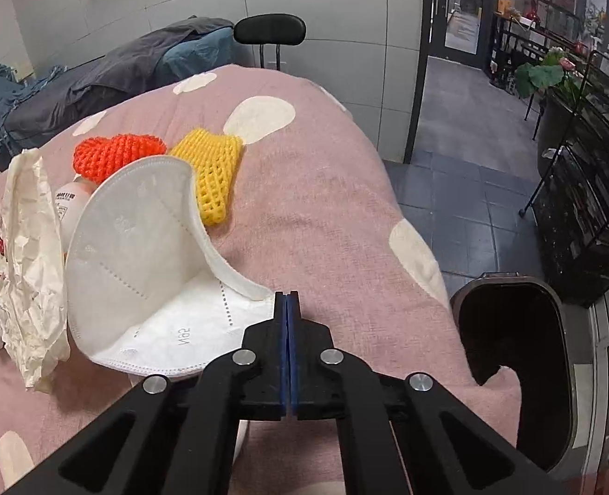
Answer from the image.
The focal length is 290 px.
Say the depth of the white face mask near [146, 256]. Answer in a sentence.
Relative to the camera, the white face mask near [146, 256] sits at a depth of 5.0 in.
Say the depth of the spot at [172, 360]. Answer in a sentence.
Relative to the camera, the spot at [172, 360] sits at a depth of 4.1 in.
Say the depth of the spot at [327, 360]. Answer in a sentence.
Relative to the camera, the spot at [327, 360] sits at a depth of 3.1 in.
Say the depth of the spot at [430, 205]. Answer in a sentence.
Relative to the camera, the spot at [430, 205] sits at a depth of 45.3 in.
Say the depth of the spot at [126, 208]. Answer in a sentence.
Relative to the camera, the spot at [126, 208] sits at a depth of 4.5 in.
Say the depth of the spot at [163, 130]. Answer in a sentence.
Relative to the camera, the spot at [163, 130] sits at a depth of 10.6 in.
